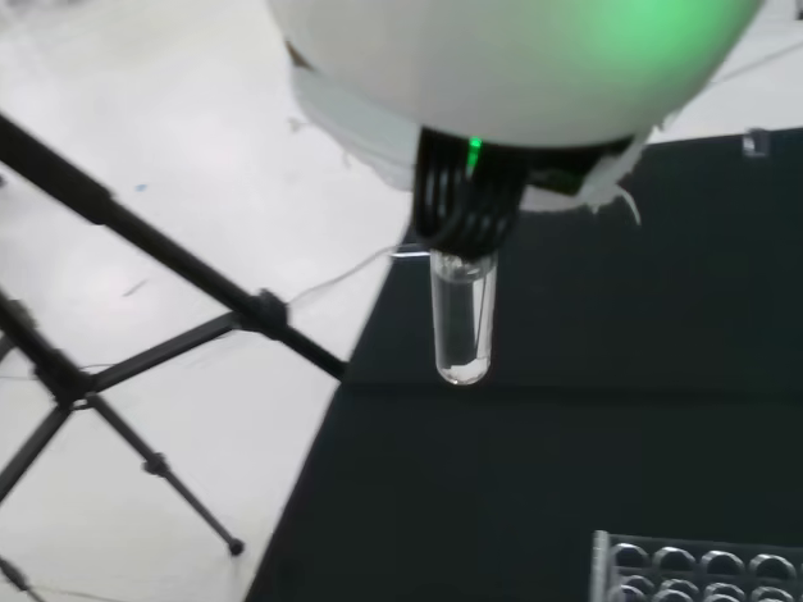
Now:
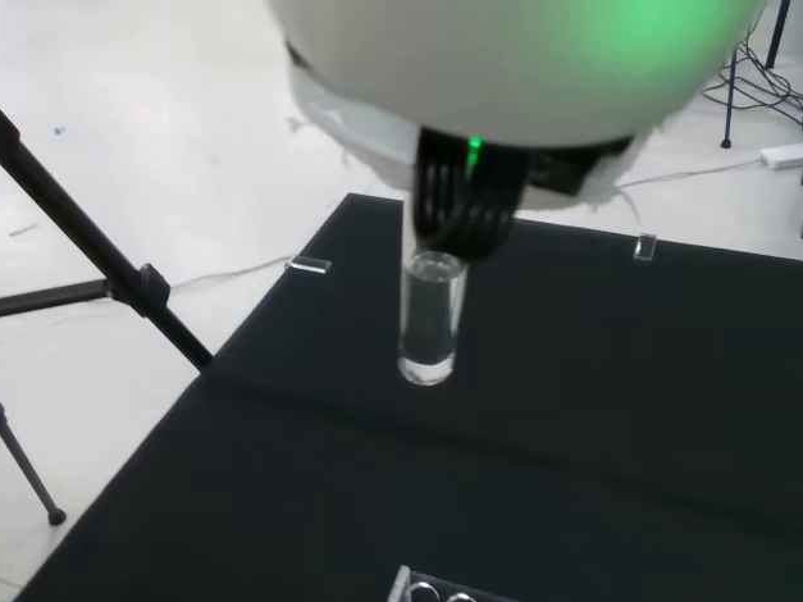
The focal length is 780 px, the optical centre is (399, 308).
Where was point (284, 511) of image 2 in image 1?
[458, 499]
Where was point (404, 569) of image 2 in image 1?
[600, 534]
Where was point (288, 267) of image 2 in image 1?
[392, 257]
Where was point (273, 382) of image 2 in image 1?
[411, 374]
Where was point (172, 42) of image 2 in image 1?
[223, 75]
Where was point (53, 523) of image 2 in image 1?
[233, 553]
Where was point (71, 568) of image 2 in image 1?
[268, 596]
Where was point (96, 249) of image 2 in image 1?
[212, 285]
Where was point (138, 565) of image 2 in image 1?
[331, 581]
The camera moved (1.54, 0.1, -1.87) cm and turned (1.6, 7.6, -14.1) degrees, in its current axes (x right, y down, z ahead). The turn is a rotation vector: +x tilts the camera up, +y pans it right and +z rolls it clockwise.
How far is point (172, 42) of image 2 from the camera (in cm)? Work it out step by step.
Same point in image 1: (223, 75)
Lens distortion: small
Corrected for the turn = (223, 75) rotated by (-1.6, -7.6, 14.1) degrees = (176, 41)
Shift in x = 176 - 172 = 4 px, too small to triangulate
Depth by eye: about 331.5 cm
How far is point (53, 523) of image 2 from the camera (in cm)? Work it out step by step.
Same point in image 1: (233, 553)
Lens distortion: small
Corrected for the turn = (233, 553) rotated by (-1.6, -7.6, 14.1) degrees = (59, 525)
Shift in x = 59 - 53 = 6 px, too small to triangulate
Depth by eye: about 155.3 cm
